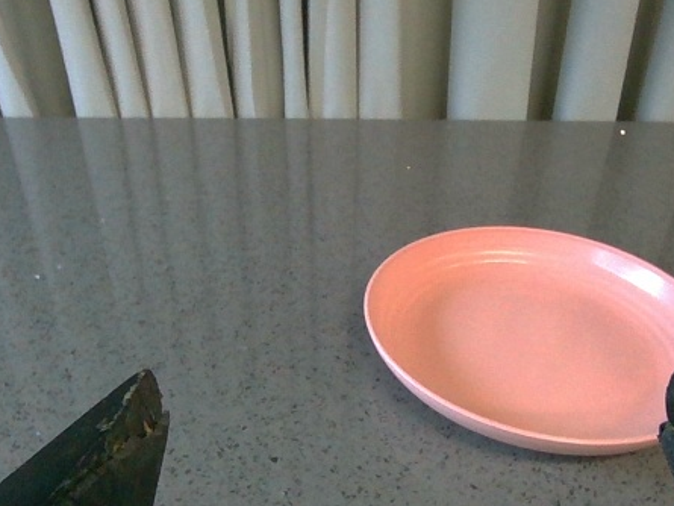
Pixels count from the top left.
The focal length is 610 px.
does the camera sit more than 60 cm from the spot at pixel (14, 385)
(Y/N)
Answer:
N
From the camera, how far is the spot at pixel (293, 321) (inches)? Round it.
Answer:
Roughly 15 in
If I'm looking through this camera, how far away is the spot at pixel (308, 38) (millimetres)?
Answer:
Roughly 677 mm
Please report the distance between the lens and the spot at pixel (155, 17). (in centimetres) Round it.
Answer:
Roughly 66 cm
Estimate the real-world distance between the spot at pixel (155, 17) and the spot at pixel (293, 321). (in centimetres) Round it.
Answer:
Roughly 45 cm
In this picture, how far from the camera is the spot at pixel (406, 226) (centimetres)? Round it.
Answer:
Roughly 48 cm
